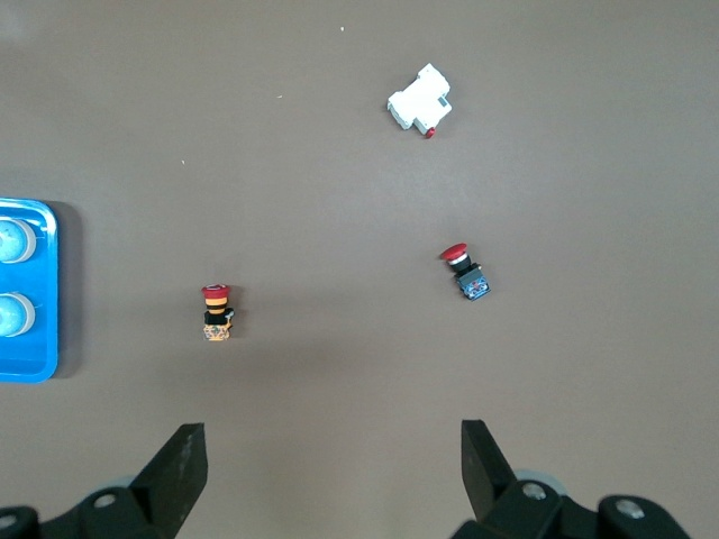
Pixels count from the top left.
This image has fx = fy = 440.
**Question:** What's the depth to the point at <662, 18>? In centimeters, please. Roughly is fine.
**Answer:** It's 60 centimeters away.

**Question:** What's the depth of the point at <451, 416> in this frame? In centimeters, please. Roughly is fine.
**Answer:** 66 centimeters, roughly.

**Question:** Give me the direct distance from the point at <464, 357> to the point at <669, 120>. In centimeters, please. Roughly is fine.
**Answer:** They're about 45 centimeters apart.

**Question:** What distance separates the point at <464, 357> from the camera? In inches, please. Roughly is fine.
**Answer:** The camera is 26 inches from the point at <464, 357>.

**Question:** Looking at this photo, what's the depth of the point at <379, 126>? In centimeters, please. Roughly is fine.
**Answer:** I'd estimate 62 centimeters.

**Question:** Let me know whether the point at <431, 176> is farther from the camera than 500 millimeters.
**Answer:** Yep.

